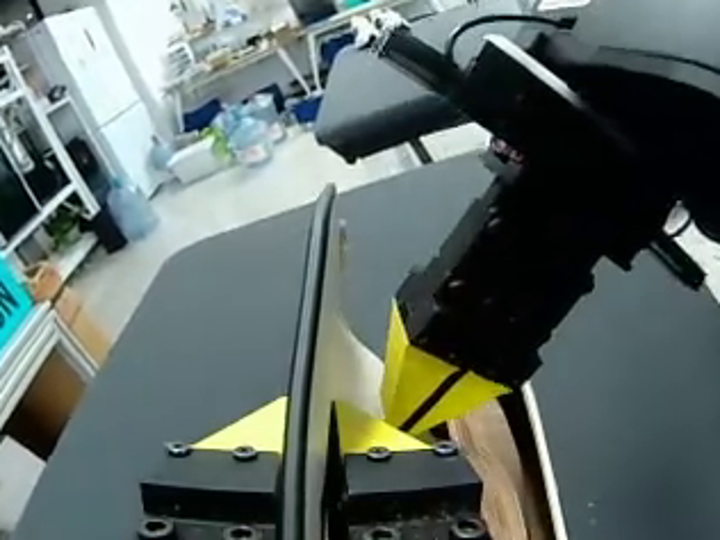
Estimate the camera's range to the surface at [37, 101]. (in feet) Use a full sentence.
The surface at [37, 101] lies at roughly 9.9 ft from the camera.
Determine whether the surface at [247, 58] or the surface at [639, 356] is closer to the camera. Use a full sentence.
Between the surface at [247, 58] and the surface at [639, 356], the one that comes first in depth is the surface at [639, 356].
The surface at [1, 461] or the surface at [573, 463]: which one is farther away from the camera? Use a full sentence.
Out of the surface at [1, 461] and the surface at [573, 463], the one further from the camera is the surface at [1, 461].
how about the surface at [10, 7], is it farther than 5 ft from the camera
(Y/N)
Y
